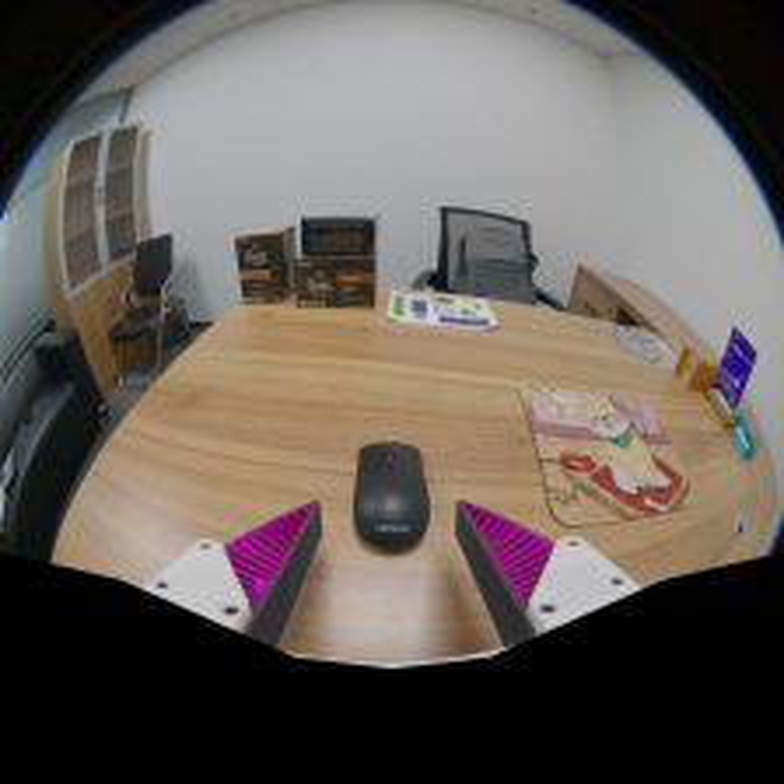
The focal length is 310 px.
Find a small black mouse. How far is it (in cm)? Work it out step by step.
Pixel: (390, 495)
Edge pixels: (355, 495), (425, 495)
Apparent span = 425 - 355 = 70 px
Actual span: about 5.4 cm
Distance from the camera = focal length * actual span / apparent span = 310 * 5.4 / 70 = 23.9 cm
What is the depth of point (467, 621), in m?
0.17
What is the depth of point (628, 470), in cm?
27.0
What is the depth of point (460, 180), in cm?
130.2
